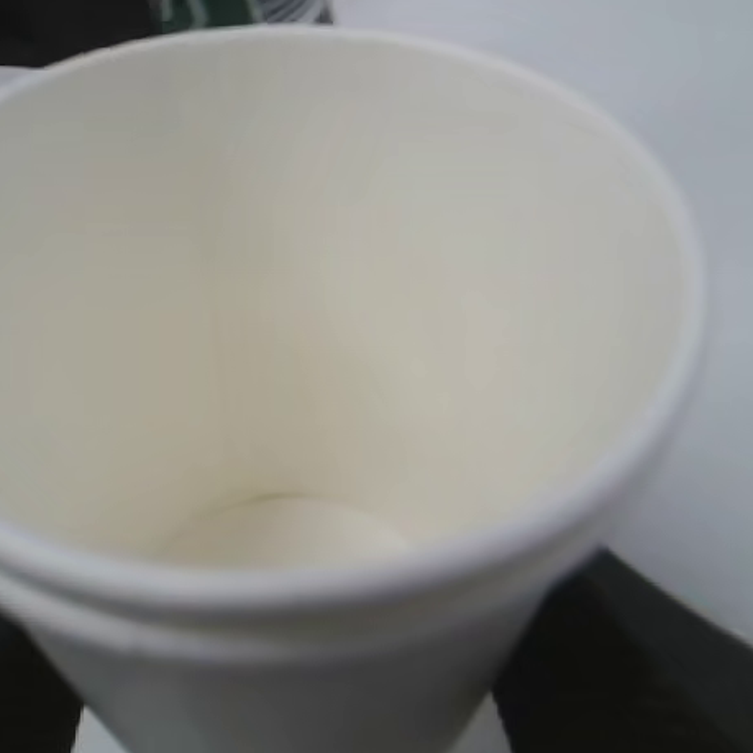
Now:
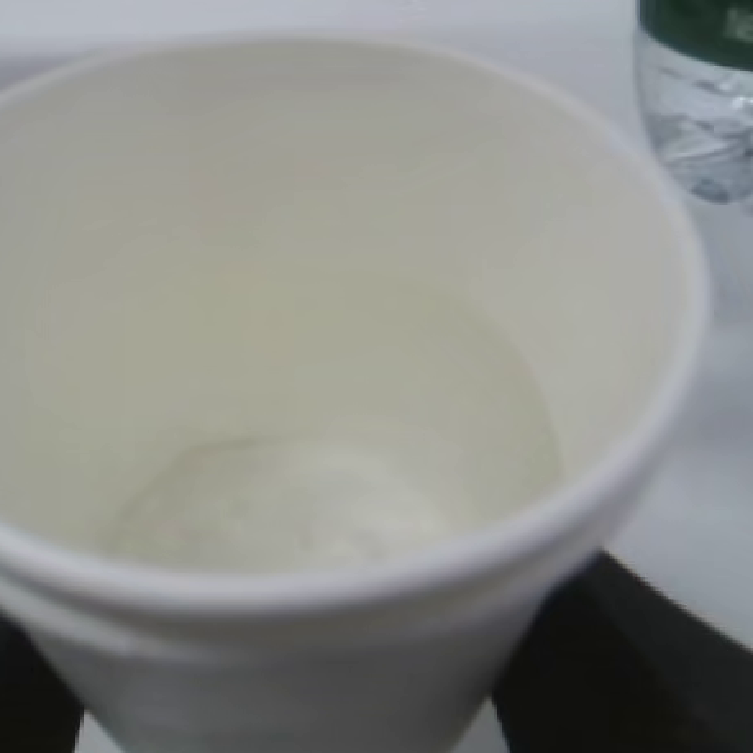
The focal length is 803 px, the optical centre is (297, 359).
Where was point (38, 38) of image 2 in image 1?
out of view
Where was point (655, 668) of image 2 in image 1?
on the gripper
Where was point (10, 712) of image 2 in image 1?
on the gripper
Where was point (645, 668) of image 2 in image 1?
on the gripper
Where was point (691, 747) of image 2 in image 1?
on the gripper
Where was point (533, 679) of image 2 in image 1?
on the gripper
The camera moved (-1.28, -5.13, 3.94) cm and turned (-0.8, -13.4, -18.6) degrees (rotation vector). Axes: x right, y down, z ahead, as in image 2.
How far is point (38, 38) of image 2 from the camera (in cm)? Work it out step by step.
Match in image 1: out of view, so can't triangulate
Depth by eye ≈ 48.0 cm
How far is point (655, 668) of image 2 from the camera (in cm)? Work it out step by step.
Match in image 1: it moves with the camera, so can't triangulate
Depth by eye ≈ 7.2 cm
